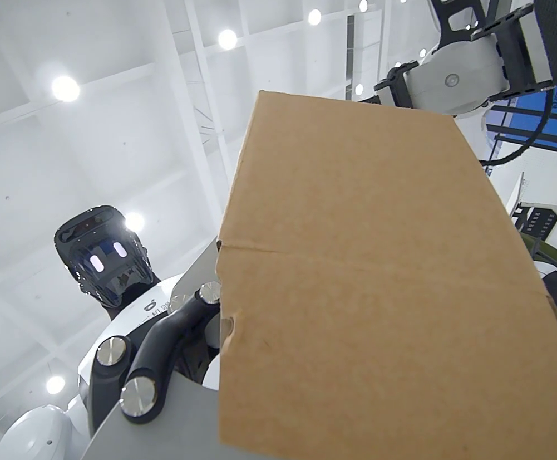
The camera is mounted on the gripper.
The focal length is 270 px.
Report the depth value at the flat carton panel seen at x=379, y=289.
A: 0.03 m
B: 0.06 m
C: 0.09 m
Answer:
B
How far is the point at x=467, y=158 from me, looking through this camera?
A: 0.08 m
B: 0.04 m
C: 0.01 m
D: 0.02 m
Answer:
A
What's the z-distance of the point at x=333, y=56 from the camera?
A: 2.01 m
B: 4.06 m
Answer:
B
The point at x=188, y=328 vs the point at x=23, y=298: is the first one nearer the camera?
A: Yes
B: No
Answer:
A
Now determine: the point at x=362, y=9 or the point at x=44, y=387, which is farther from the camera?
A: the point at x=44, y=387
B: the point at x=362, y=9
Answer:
B
